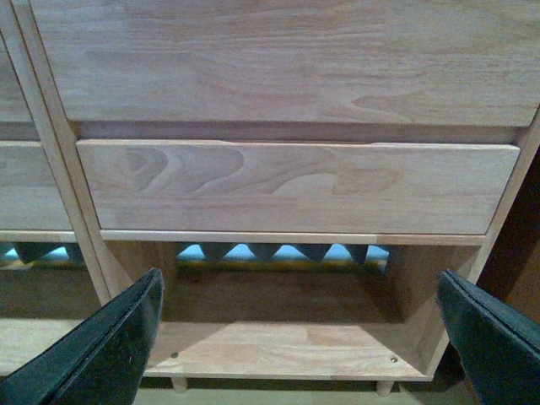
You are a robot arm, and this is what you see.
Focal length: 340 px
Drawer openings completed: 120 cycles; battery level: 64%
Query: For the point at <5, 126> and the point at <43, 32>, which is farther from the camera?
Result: The point at <5, 126>.
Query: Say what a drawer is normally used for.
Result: Storing things
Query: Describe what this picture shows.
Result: A pale wooden cabinet with plain, handleless fronts sits above an open bottom shelf, with dark gripper fingers at the lower left and right edges.
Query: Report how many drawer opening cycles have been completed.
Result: 120 cycles
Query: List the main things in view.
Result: Wooden cabinet, drawer fronts, open shelf, gripper fingers
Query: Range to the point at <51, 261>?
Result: 98.1 cm.
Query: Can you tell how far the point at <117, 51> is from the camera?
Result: 35.7 cm.
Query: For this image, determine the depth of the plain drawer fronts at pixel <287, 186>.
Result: 44.3 cm.
